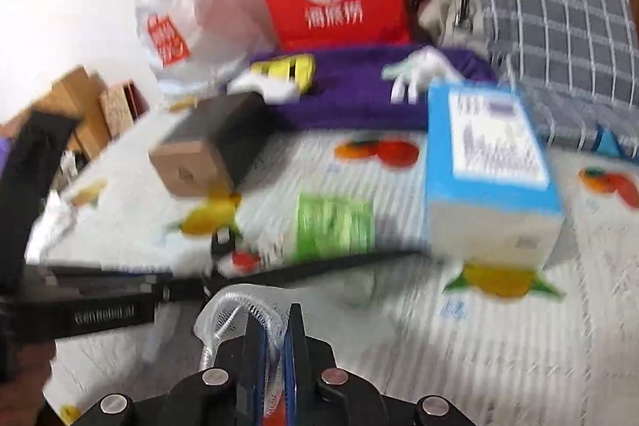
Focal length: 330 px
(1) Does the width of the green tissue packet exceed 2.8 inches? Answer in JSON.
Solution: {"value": false}
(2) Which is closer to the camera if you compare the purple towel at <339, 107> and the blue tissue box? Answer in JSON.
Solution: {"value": "blue tissue box"}
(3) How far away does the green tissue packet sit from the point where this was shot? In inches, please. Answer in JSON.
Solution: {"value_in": 8.1}
